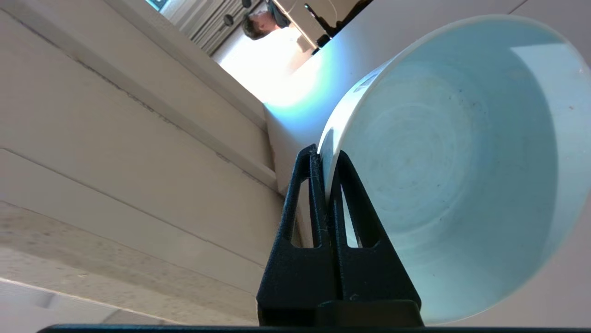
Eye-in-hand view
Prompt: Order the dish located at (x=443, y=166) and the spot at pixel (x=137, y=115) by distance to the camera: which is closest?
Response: dish located at (x=443, y=166)

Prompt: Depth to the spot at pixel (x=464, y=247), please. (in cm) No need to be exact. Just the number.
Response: 18

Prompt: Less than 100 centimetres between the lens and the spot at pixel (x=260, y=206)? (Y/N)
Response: Y

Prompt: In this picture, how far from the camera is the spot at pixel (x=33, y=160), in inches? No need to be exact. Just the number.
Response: 10

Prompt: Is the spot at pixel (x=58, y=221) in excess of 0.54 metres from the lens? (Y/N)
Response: N

